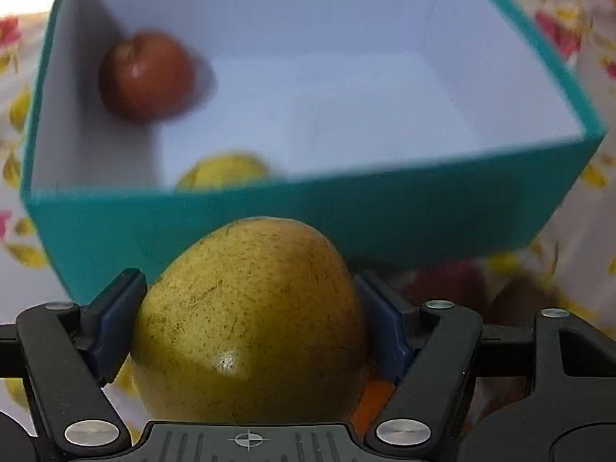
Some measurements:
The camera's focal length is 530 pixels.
**Question:** The red-brown fruit seen at (145, 73) wider than 15 centimetres? (Y/N)
**Answer:** N

**Question:** Find the yellow-green pear in the image. Is the red-brown fruit seen at (145, 73) to the right or left of it?
**Answer:** left

**Question:** Vertical direction only, in the image: which way is the red-brown fruit seen at (145, 73) from the yellow-green pear, up or down?
**Answer:** up

**Question:** When the yellow-green pear is the comparison point, does the red-brown fruit seen at (145, 73) sit closer to the camera or farther from it?
**Answer:** farther

